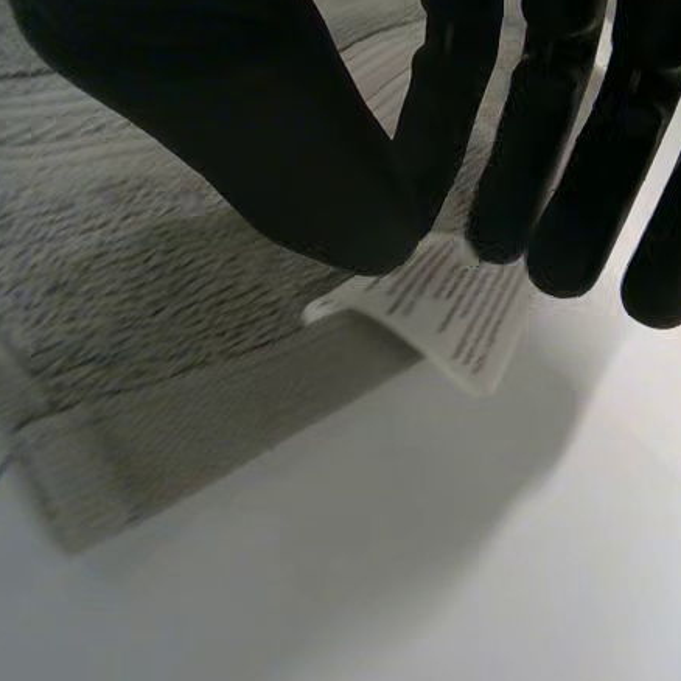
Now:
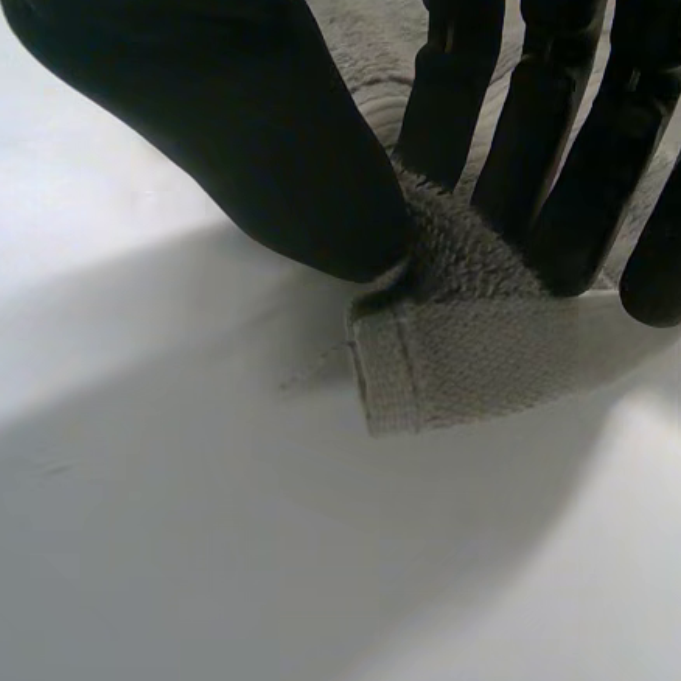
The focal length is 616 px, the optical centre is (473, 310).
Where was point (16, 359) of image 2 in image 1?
out of view
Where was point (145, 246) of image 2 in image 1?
out of view
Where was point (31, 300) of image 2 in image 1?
out of view
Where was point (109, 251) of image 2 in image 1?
out of view
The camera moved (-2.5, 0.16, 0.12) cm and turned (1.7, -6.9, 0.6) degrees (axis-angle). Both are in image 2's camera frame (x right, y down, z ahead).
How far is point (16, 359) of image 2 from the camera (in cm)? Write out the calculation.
Match in image 1: out of view, so can't triangulate
Depth by eye ~ 9.6 cm
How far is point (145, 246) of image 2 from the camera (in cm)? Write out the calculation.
Match in image 1: out of view, so can't triangulate
Depth by eye ~ 12.0 cm
